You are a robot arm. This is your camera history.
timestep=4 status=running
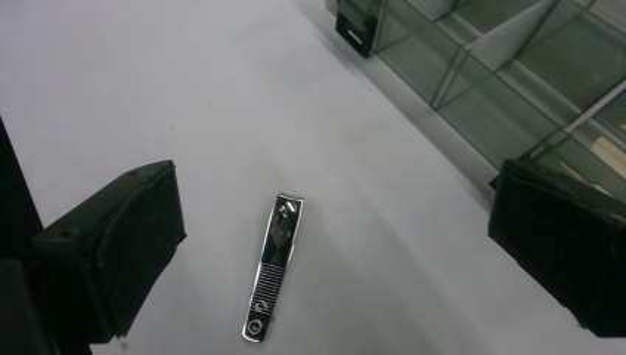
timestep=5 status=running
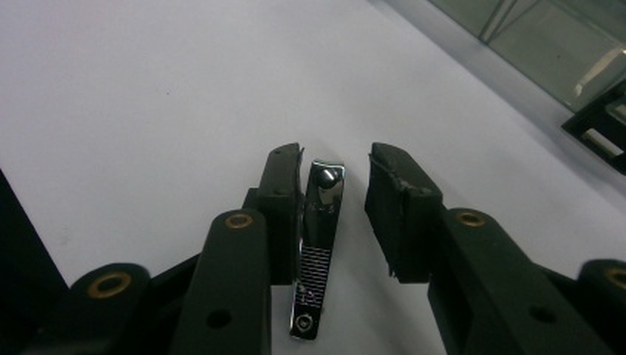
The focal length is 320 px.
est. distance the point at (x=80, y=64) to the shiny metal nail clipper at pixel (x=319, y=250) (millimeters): 133
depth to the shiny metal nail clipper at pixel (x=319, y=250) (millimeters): 95
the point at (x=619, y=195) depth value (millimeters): 114
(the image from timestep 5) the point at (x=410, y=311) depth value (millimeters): 104
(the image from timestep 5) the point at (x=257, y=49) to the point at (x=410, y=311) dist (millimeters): 119
